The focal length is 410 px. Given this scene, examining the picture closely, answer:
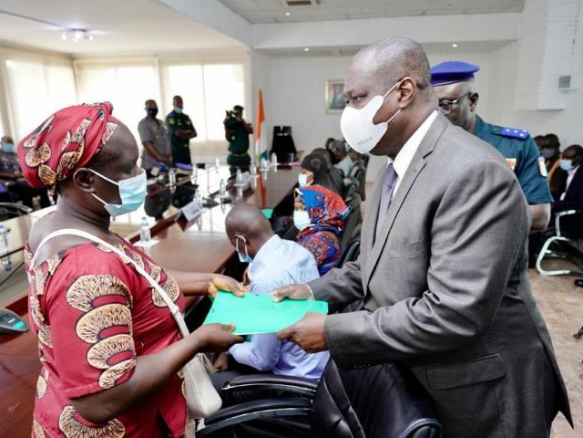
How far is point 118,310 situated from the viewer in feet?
2.62

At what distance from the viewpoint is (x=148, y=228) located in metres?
2.82

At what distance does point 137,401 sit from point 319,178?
3071mm

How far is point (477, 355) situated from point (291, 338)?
0.43 m

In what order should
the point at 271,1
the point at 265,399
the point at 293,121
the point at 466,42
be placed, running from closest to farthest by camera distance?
the point at 265,399 → the point at 271,1 → the point at 466,42 → the point at 293,121

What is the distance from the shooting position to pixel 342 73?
9.38 meters

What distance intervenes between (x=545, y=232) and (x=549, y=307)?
113cm

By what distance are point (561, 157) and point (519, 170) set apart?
2908mm

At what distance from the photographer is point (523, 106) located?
21.7 feet

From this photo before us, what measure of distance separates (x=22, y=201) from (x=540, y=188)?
687 centimetres

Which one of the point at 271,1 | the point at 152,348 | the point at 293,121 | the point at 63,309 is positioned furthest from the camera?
the point at 293,121

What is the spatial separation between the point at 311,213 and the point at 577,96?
178 inches

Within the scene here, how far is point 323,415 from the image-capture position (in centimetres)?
110

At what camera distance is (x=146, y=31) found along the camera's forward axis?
6.51m

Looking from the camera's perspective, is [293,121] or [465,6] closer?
[465,6]

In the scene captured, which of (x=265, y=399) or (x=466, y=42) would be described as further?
(x=466, y=42)

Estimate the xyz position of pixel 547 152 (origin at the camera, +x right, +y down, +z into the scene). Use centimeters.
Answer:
(305, -79, 498)

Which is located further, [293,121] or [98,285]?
[293,121]

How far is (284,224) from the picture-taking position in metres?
3.43

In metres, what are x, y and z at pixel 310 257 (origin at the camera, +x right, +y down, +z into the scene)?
(0.08, 0.17, 1.82)

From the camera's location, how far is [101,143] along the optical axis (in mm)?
871

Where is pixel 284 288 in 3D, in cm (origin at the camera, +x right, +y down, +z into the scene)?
(-2, 23, 133)

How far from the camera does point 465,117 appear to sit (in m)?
1.84
